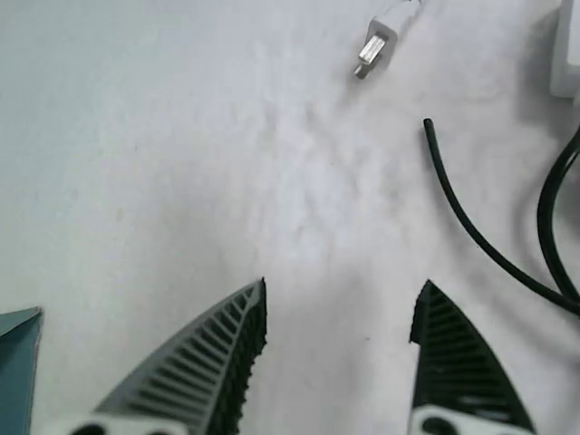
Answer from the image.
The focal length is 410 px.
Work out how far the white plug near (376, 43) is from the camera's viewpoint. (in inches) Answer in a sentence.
In camera coordinates, the white plug near (376, 43) has a depth of 6.0 in.

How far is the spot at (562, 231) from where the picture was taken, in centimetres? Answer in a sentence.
Relative to the camera, the spot at (562, 231) sits at a depth of 13.3 cm.

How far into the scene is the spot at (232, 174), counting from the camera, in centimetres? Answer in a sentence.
In this image, the depth of the spot at (232, 174) is roughly 17.4 cm.

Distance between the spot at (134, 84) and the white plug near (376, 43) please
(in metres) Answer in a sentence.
The actual distance between the spot at (134, 84) and the white plug near (376, 43) is close to 0.119 m.

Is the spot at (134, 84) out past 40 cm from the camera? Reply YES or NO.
NO.

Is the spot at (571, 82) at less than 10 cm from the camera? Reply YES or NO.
NO.

